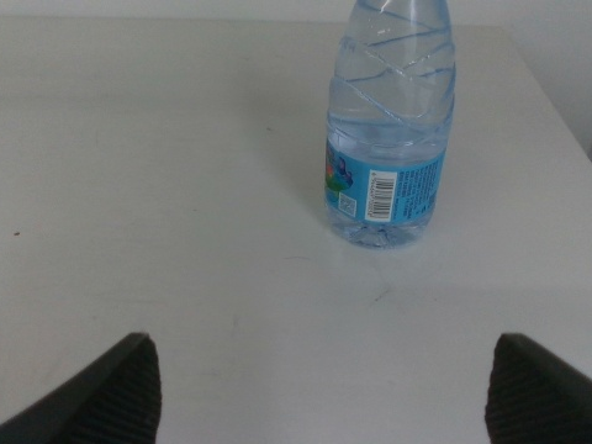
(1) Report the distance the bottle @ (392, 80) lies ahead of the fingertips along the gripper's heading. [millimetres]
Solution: Around 156 millimetres
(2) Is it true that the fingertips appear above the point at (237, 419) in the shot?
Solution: Yes
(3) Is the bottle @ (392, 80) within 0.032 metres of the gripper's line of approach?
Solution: No
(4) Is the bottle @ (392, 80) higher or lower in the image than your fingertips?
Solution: Higher
